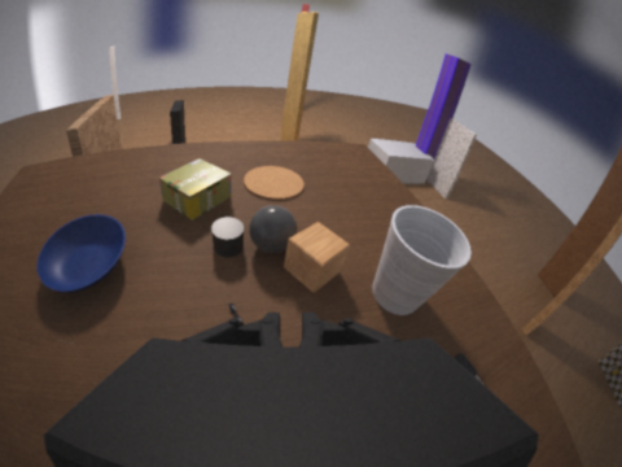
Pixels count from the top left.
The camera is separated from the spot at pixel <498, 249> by 183.2 cm.
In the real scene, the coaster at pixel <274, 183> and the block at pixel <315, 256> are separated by 20.6 cm, point to point.
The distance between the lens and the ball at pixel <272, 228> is 29.4 cm.
